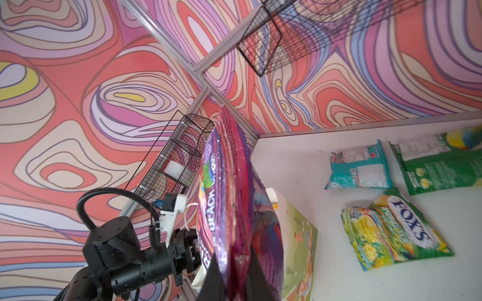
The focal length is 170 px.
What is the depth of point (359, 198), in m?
0.46
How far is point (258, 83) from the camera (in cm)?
68.5
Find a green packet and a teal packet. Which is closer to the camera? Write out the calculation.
Green packet: at (392, 235), depth ≈ 34.9 cm
Teal packet: at (359, 165), depth ≈ 47.0 cm
Depths: 34.9 < 47.0
Closer: green packet
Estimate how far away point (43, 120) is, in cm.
49.9
